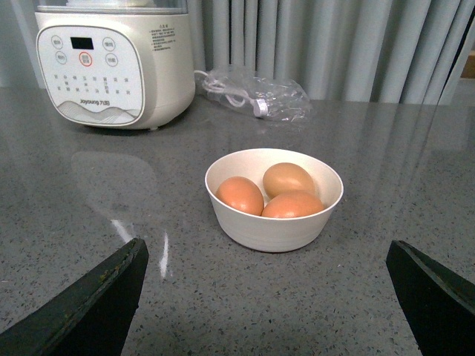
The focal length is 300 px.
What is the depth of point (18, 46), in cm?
67.6
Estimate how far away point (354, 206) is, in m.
0.308
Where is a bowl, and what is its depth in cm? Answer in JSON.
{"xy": [257, 233], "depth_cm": 22.6}
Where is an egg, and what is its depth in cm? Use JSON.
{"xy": [238, 192], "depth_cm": 25.0}
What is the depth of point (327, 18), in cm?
58.4
